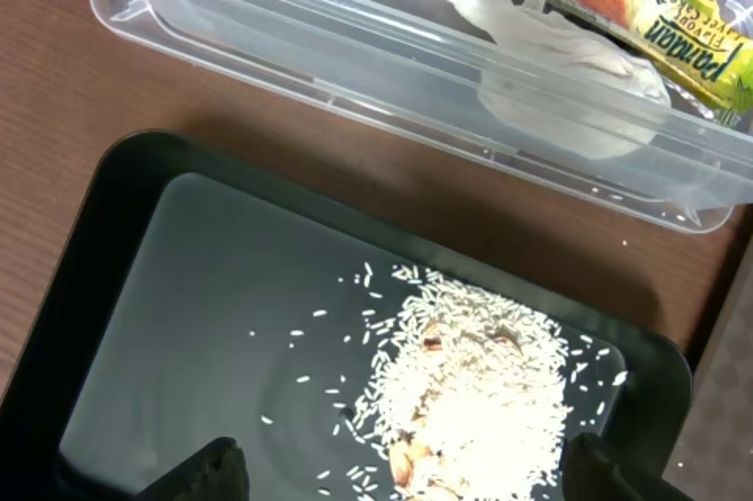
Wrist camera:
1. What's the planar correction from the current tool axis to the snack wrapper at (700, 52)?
14.4 cm to the right, then 6.5 cm up.
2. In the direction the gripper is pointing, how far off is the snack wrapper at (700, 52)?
19.5 cm.
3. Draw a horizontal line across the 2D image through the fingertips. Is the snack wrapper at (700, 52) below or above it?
Above.
